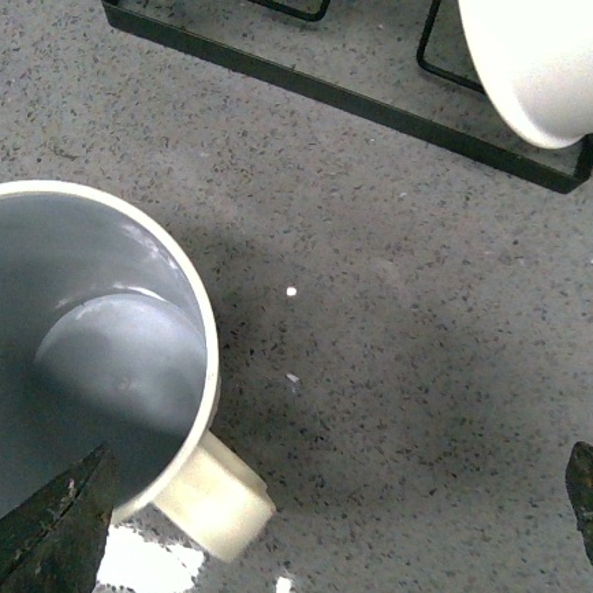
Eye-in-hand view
Sideways move to line up with the cup seen at column 33, row 324, please.
Answer: left 4.0 inches
Project the fingertip-to-cup seen at column 33, row 324 vector onto the approach axis: how long is it?
Answer: approx. 3.8 inches
